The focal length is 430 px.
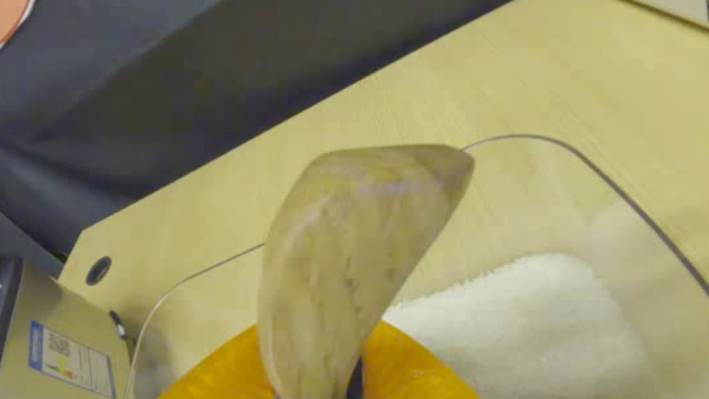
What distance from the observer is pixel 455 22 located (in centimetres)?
47.1

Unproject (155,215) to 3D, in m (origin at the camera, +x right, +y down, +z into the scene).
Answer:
(-0.267, 0.028, 0.537)

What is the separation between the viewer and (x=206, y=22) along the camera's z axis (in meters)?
0.444

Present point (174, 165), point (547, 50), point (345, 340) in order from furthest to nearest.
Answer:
point (174, 165)
point (547, 50)
point (345, 340)

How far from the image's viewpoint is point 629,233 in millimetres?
214

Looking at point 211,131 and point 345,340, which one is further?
point 211,131

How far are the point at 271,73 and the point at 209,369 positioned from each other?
0.477 m

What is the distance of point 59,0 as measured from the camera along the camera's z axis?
0.404 m

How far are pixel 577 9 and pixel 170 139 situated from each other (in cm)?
58.2

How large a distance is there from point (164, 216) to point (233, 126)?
0.175m

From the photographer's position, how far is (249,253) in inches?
14.69

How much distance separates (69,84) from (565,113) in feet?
2.025

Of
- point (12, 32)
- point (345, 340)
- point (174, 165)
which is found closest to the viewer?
point (345, 340)

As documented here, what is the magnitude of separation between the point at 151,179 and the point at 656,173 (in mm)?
693

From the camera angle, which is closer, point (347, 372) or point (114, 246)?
point (347, 372)

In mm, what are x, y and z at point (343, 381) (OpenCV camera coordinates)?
(-1, 48, 91)

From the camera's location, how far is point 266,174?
1.521ft

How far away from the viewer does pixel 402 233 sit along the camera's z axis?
0.088 meters

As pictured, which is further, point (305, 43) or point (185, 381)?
point (305, 43)

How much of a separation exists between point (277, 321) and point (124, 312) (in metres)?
0.404

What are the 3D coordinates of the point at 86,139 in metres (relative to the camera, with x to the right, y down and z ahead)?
(-0.426, -0.102, 0.588)

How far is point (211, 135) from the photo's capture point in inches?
23.36

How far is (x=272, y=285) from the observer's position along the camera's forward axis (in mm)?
86
